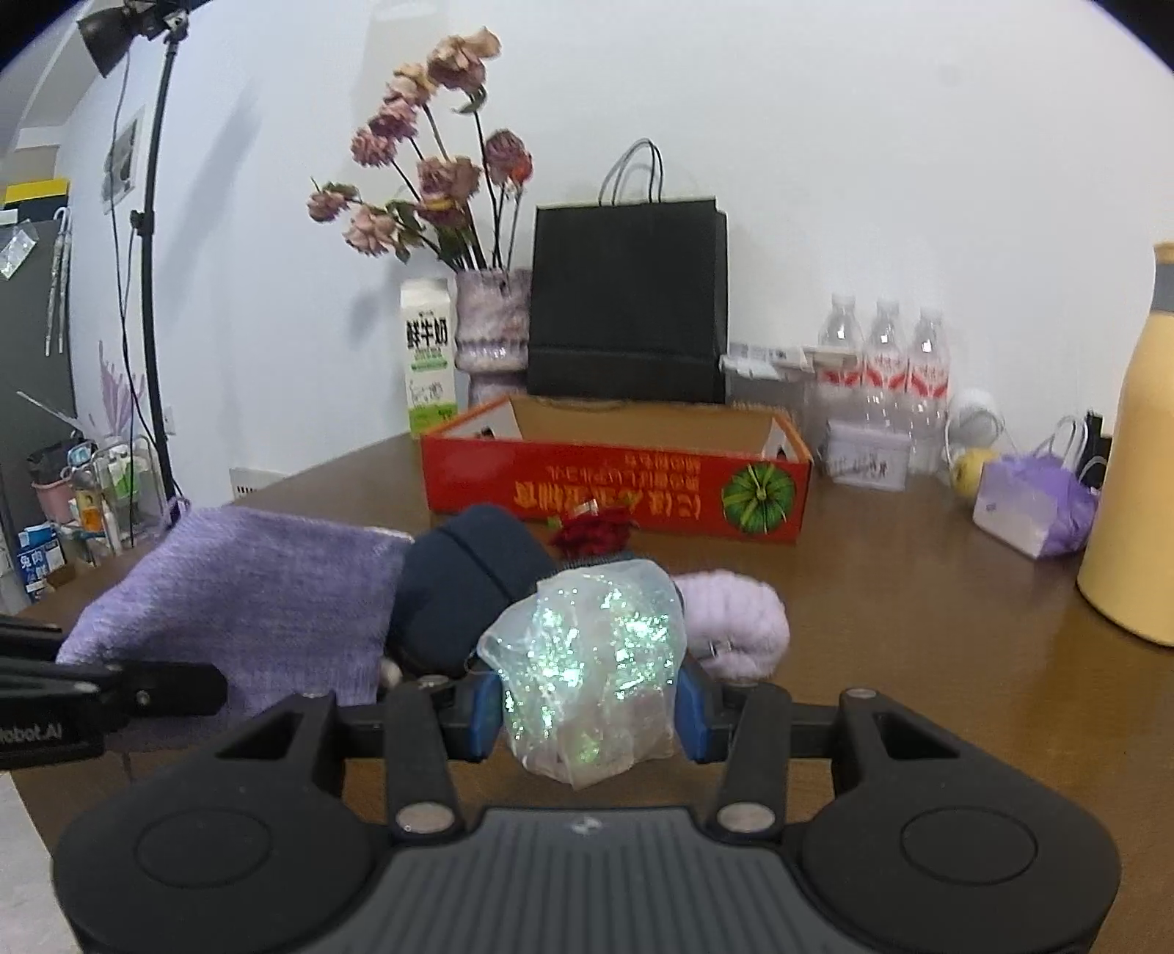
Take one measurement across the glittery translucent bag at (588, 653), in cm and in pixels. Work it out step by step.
Physical size: about 5.1 cm
Edge pixels: (561, 572), (627, 768)
Size in pixels = sqrt((627 - 561)^2 + (768 - 572)^2) = 207 px
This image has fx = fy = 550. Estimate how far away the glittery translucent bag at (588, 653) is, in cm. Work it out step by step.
Distance from the camera = focal length * physical size / size in pixels = 550 * 5.1 / 207 = 13.6 cm
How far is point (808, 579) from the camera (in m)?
0.37
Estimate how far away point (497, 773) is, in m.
0.21
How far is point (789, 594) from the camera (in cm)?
34.9
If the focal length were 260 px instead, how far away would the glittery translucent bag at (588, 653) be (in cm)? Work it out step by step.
Distance from the camera = focal length * physical size / size in pixels = 260 * 5.1 / 207 = 6.4 cm
